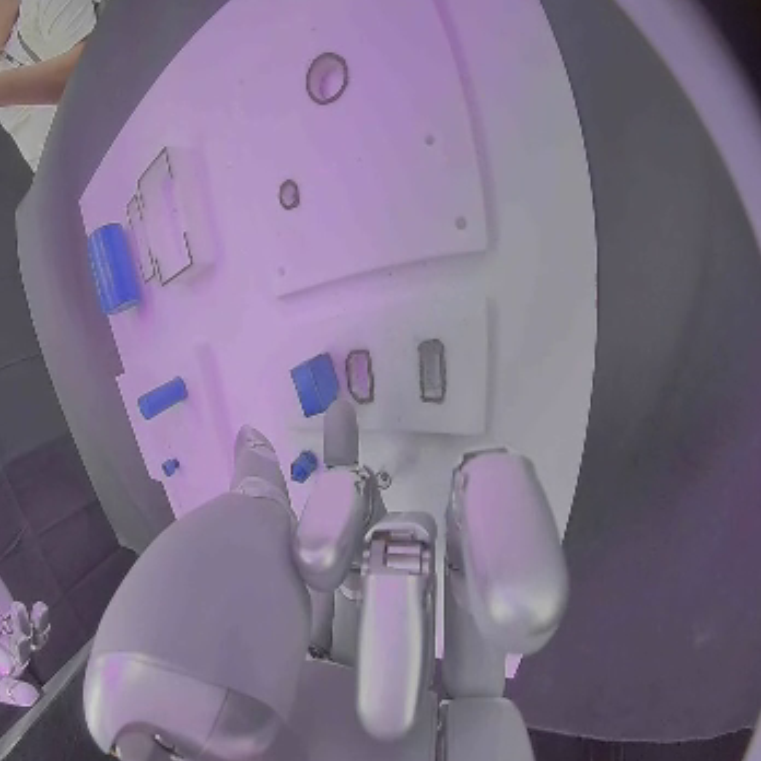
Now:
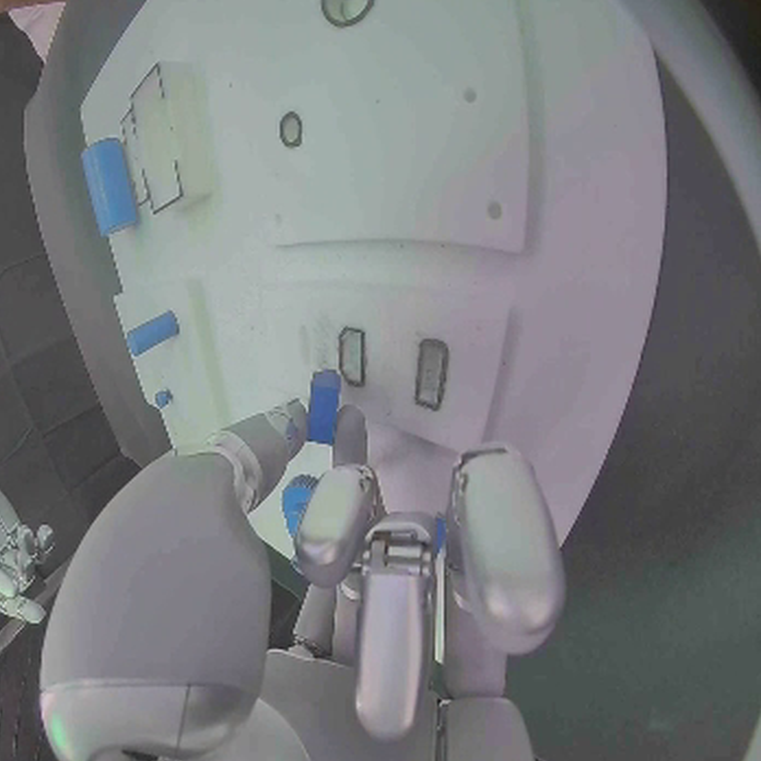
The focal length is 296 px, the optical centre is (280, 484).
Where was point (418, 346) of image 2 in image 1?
[417, 350]
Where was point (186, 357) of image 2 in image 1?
[195, 420]
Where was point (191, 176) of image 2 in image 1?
[199, 246]
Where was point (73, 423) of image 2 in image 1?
[68, 522]
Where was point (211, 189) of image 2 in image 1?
[215, 257]
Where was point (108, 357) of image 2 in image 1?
[106, 445]
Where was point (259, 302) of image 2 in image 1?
[266, 352]
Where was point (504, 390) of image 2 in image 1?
[493, 369]
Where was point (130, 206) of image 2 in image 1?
[135, 285]
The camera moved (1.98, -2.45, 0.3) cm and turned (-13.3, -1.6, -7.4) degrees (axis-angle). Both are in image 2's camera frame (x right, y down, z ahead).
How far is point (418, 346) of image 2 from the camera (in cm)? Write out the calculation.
Match in image 1: (417, 350)
Lens distortion: too large to triangulate
Depth by eye: about 10.8 cm
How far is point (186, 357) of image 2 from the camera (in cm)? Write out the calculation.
Match in image 1: (195, 420)
Lens distortion: too large to triangulate
Depth by eye: about 22.6 cm
